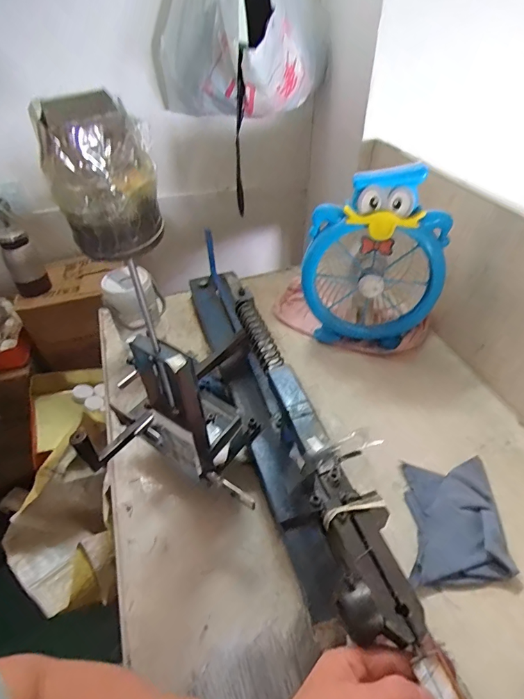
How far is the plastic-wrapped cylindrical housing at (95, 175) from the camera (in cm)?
24.6
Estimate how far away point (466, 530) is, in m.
0.492
